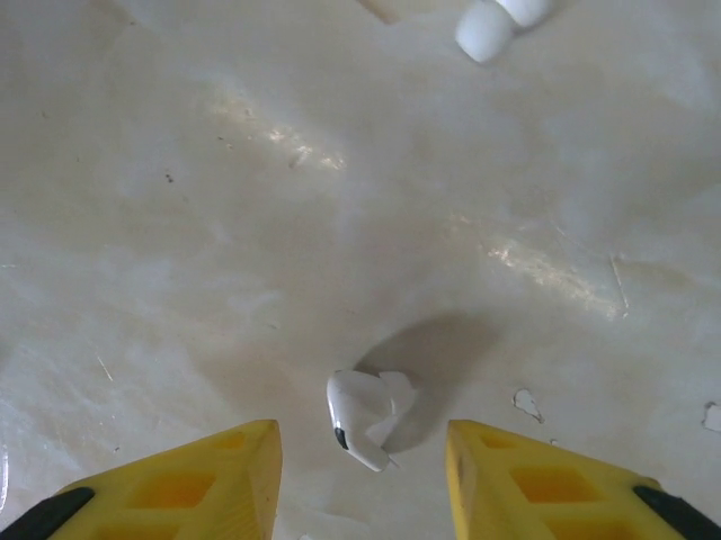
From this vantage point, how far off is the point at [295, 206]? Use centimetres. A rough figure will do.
Approx. 12 centimetres.
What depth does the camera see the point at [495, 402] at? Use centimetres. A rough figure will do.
Approx. 12 centimetres.
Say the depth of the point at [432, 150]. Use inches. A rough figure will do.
Approx. 4 inches.
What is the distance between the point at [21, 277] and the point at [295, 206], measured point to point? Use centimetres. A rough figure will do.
Approx. 8 centimetres.
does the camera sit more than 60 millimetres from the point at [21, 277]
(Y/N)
Y.
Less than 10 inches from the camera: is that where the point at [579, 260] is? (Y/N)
Y.
